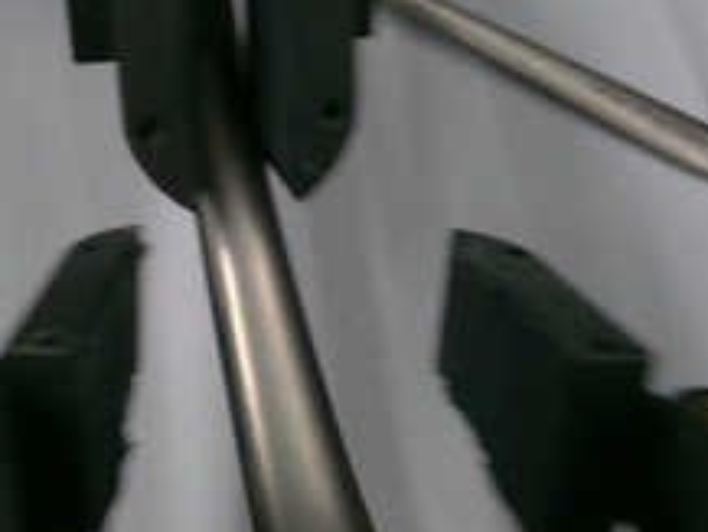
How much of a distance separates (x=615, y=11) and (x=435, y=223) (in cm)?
8.3

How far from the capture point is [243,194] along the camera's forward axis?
3.72 inches

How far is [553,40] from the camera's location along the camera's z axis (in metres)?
0.196

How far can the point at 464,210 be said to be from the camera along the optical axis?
0.175 metres

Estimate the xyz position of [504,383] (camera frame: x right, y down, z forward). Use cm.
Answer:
(1.5, 1.2, 7.7)

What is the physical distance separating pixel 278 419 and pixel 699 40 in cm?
17.2

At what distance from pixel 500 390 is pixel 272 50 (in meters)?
0.050

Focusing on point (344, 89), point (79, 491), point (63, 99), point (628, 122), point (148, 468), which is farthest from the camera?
point (628, 122)

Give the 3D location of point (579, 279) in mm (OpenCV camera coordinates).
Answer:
(50, 3, 174)

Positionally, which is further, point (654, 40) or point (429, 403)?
point (654, 40)

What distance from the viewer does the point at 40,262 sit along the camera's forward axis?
0.499 ft

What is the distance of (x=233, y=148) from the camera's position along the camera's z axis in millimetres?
95

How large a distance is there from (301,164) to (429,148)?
3.49 inches

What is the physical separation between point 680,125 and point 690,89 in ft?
0.049

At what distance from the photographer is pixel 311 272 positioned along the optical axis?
0.535 feet

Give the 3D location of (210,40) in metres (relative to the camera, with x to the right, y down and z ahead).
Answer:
(-0.020, -0.032, 0.098)

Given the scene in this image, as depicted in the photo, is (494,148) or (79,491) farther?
(494,148)

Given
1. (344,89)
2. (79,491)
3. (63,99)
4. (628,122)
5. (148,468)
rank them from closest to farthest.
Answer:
(79,491) → (344,89) → (148,468) → (63,99) → (628,122)

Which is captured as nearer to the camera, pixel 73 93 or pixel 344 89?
pixel 344 89

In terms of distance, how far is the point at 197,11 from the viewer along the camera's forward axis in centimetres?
9.7

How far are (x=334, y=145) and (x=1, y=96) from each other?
0.364 ft

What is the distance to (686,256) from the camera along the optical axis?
18.0 cm

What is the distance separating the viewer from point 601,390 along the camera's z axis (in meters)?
0.067
